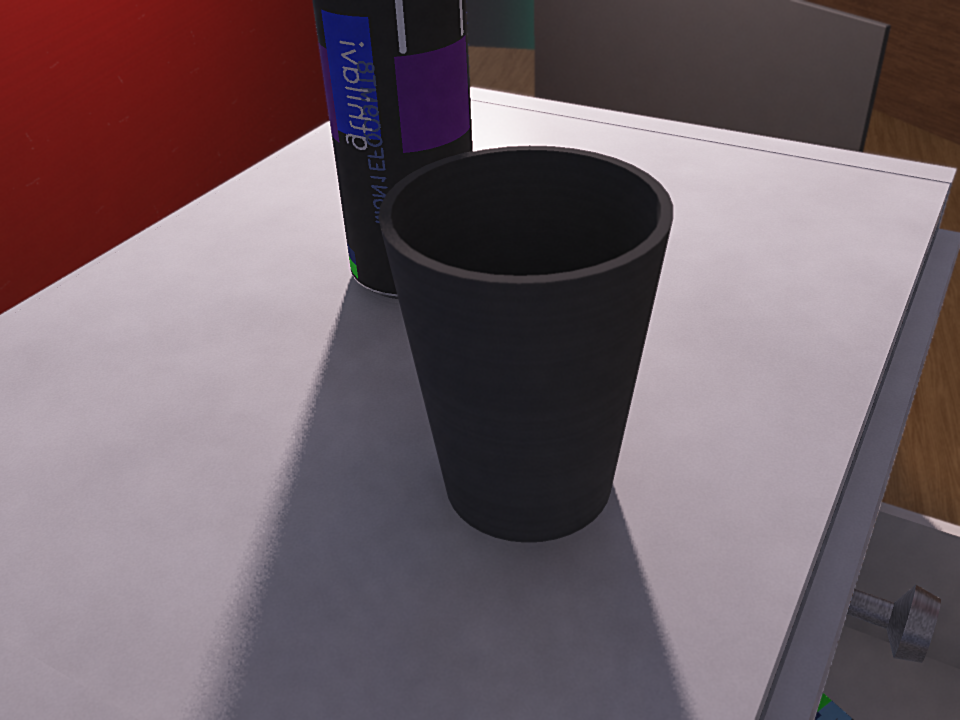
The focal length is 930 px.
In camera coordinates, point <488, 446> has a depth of 24.0 cm.
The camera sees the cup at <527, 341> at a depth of 21.2 cm.
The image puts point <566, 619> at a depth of 24.3 cm.
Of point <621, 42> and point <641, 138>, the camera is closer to point <641, 138>.
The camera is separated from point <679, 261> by 38.6 cm.
